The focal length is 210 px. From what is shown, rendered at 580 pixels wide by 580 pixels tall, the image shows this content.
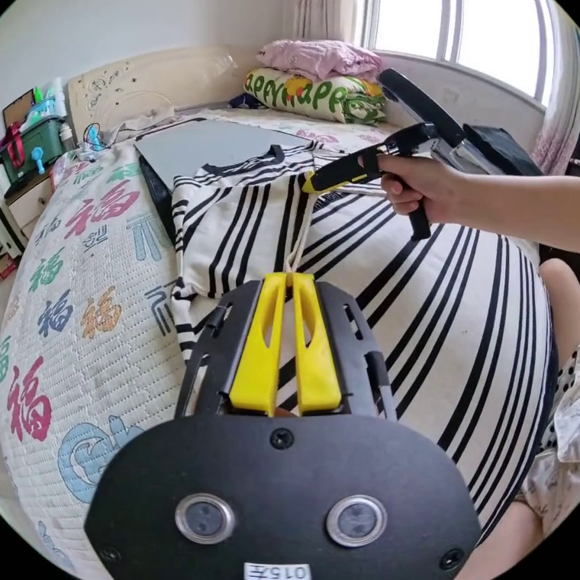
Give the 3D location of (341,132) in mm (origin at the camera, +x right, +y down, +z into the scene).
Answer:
(267, -795, 887)

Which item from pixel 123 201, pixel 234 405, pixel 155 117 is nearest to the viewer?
pixel 234 405

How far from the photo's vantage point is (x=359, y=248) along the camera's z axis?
30.4 centimetres

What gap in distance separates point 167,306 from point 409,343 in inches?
11.66

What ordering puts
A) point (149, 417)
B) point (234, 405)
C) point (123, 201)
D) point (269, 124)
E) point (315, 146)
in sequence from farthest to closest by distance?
point (269, 124), point (315, 146), point (123, 201), point (149, 417), point (234, 405)

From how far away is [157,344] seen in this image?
0.220m

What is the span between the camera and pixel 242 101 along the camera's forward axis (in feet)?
4.645

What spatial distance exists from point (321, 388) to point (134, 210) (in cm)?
54.0

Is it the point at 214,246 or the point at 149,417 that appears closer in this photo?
the point at 149,417

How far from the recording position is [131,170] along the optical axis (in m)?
0.569

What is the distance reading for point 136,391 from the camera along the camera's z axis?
18.6 centimetres

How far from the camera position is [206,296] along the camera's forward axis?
0.256 m

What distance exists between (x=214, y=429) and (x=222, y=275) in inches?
8.98

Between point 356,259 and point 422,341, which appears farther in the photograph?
point 356,259

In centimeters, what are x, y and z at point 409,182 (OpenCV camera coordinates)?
(12.9, -11.2, 19.0)

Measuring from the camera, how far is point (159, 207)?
381mm

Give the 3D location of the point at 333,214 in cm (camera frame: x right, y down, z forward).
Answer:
(7.7, -13.0, 35.3)

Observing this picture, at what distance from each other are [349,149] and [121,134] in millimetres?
1547

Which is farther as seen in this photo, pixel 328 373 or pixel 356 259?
pixel 356 259

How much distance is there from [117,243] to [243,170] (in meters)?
0.314

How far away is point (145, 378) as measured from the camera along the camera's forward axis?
0.196 m

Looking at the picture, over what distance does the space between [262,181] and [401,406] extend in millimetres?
436

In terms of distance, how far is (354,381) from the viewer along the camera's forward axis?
68mm
